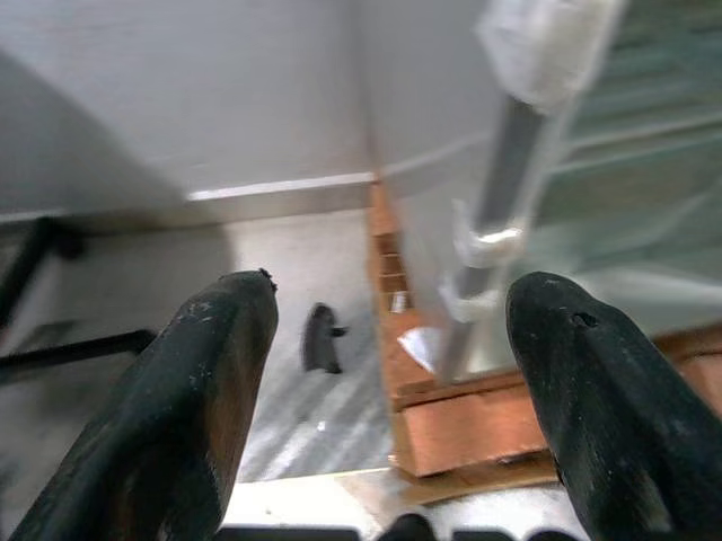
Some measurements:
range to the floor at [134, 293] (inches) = 33.4
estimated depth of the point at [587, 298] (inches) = 3.1
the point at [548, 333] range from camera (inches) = 3.1
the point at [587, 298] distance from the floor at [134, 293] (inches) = 35.4
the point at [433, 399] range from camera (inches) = 25.7
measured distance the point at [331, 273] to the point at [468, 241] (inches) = 24.0
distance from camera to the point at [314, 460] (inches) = 27.7
